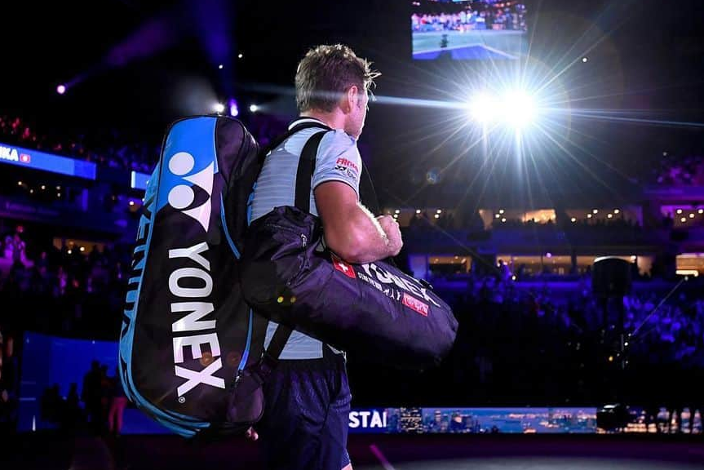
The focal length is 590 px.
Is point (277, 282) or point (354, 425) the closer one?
point (277, 282)

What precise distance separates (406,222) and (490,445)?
29.7 meters

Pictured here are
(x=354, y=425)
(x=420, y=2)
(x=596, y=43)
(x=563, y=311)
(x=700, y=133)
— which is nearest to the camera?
(x=354, y=425)

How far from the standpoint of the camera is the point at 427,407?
14.6 meters

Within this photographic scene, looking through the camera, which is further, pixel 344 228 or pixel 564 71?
pixel 564 71

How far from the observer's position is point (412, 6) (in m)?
26.8

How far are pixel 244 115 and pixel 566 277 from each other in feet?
65.7

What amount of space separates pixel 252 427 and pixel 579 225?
126ft

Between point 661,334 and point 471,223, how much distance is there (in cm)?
1857

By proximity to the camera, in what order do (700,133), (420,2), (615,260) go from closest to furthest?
(615,260) < (420,2) < (700,133)

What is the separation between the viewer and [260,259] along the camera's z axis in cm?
158

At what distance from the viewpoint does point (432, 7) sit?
26.9 meters

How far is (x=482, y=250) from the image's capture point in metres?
36.5

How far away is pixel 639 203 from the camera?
1597 inches

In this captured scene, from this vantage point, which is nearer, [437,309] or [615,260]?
[437,309]

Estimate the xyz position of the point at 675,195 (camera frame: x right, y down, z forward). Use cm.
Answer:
(2148, -262, 3975)

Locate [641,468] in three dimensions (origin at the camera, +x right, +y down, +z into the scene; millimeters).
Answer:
(4429, 3577, 9059)

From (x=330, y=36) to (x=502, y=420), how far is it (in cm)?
2239

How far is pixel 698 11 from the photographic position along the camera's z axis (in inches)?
1285

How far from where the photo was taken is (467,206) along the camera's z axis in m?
41.3

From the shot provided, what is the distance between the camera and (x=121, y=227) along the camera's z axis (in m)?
34.8

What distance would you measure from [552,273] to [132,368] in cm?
3258

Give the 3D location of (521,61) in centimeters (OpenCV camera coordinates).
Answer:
(788, -805, 2782)
